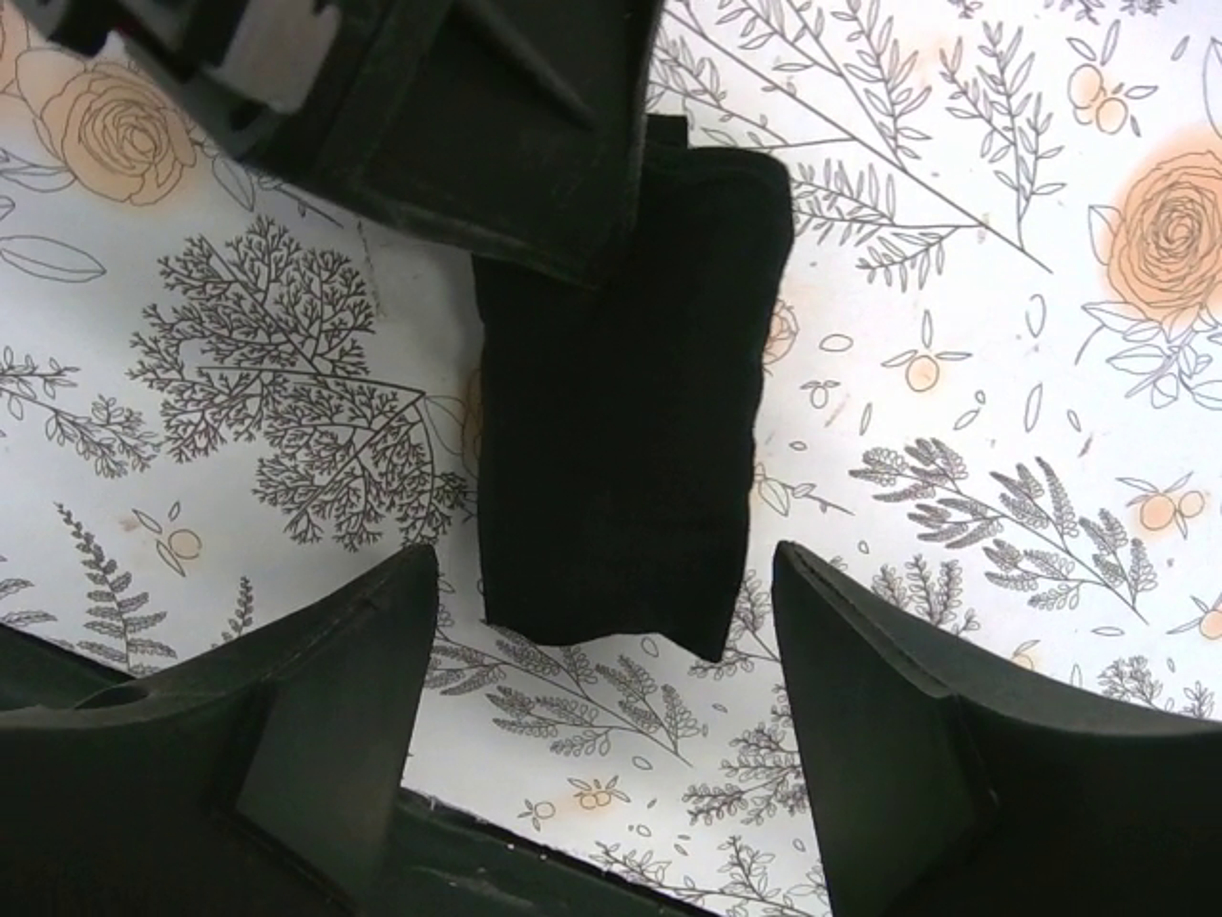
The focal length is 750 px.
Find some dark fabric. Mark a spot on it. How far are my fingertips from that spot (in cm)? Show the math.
Where the fingertips would meet: pixel (604, 563), depth ≈ 14.9 cm
Dark fabric: pixel (621, 390), depth ≈ 14.4 cm
Forward = object depth - fingertip depth = 14.4 - 14.9 = -0.5 cm
Right of the fingertips ≈ 0.3 cm
Down from the fingertips ≈ -3.4 cm
Straight-line distance = √(forward² + right² + down²) = √((-0.5)² + 0.3² + (-3.4)²) = 3.4 cm
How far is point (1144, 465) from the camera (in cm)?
21.1
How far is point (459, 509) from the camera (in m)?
0.186
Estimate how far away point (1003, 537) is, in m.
0.210
